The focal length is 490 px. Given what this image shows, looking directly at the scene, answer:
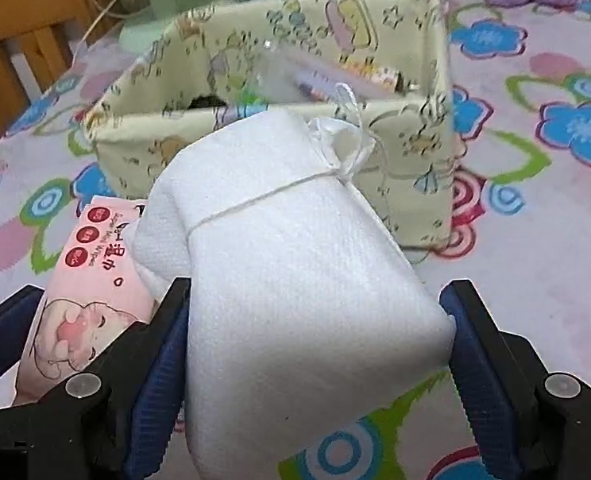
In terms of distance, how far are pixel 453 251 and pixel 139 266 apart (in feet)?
0.599

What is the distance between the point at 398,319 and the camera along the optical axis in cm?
10.1

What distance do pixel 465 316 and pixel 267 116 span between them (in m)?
0.074

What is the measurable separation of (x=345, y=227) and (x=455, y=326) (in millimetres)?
34

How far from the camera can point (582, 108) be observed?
1.064 ft

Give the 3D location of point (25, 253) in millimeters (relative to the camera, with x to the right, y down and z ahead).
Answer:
(-207, 17, 337)

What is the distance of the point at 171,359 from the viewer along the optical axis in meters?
0.096

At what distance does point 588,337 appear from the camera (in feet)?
0.680

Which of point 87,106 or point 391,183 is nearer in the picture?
point 391,183

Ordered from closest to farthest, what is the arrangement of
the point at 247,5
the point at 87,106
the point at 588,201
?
the point at 588,201 < the point at 247,5 < the point at 87,106

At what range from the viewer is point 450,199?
0.772ft

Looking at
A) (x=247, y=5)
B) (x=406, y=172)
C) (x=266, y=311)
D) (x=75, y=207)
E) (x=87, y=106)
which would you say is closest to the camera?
(x=266, y=311)

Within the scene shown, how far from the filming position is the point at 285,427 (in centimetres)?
10.1

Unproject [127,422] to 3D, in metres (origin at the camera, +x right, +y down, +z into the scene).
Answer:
(-0.028, 0.031, 0.075)

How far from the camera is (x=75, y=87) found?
53.7cm

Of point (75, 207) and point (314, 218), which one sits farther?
point (75, 207)

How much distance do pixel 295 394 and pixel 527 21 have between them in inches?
19.58

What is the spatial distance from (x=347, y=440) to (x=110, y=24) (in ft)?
2.410

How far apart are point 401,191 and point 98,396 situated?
0.187 meters

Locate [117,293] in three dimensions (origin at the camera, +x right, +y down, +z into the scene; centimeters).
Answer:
(-5.6, 1.8, 14.7)

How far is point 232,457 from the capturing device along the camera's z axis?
0.341 feet

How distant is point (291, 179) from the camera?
0.117m

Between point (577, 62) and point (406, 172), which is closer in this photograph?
point (406, 172)
